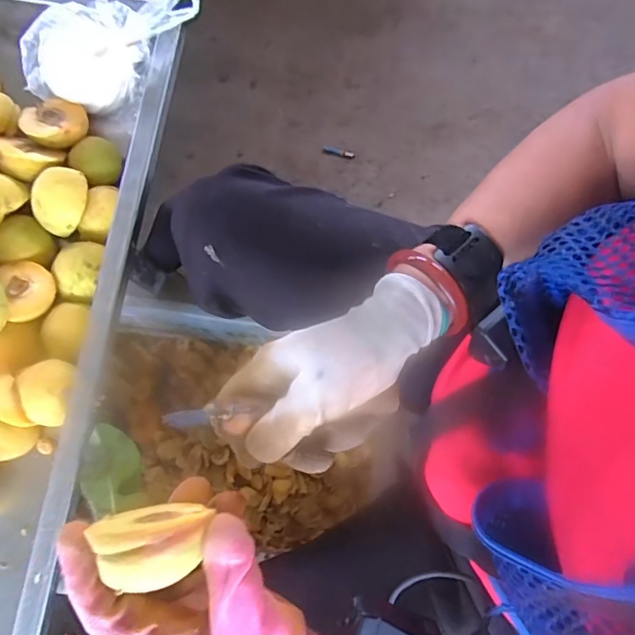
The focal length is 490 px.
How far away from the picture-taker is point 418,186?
1012 mm

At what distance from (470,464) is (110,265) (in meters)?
0.364

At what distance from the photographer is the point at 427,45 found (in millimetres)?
1104

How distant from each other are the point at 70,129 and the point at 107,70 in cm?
7.5

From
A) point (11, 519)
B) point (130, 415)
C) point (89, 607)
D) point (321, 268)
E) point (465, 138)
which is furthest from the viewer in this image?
point (465, 138)

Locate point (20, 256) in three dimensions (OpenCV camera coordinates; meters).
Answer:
(-0.290, -0.059, 0.517)

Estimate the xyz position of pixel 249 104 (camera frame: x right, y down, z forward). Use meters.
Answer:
(-0.137, -0.443, 1.066)

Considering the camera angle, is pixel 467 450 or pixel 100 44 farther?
pixel 100 44

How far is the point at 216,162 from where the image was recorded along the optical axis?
3.305 ft

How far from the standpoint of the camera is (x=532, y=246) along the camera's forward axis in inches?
12.21

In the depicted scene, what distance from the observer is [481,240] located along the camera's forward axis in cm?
30.9

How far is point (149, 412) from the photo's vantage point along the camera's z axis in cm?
86.2

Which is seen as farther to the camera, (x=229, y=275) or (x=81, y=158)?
(x=81, y=158)

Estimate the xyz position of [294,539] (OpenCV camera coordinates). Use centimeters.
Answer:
(-3.5, 34.8, 76.7)

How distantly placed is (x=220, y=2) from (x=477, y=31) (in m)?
0.604

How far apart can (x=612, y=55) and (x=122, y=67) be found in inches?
40.51

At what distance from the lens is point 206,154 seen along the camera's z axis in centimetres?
100.6

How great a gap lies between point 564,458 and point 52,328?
0.459m

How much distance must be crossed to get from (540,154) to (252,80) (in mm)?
923

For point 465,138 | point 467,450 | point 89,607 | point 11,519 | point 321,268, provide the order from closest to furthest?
1. point 89,607
2. point 467,450
3. point 321,268
4. point 11,519
5. point 465,138

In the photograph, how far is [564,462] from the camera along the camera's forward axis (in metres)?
0.256

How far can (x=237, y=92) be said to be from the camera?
1066 millimetres
